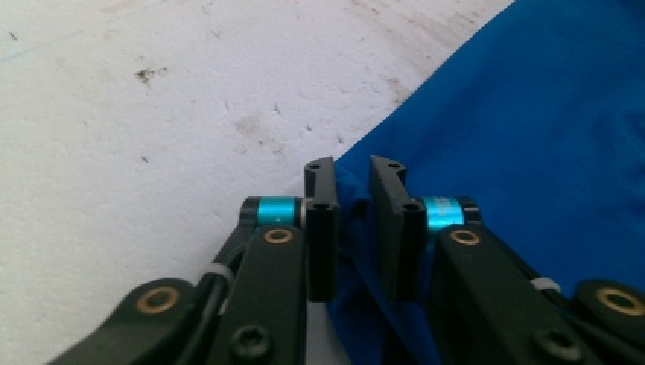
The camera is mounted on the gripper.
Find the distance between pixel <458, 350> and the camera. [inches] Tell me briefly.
Around 2.4 inches.

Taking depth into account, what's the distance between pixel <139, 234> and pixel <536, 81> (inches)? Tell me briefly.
Best guess: 7.9 inches.

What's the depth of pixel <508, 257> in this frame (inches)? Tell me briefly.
Somewhere near 2.6 inches.

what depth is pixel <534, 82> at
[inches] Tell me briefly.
Around 6.9 inches.

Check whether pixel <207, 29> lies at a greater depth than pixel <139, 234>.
yep

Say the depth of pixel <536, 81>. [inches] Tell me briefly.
About 6.9 inches from the camera.

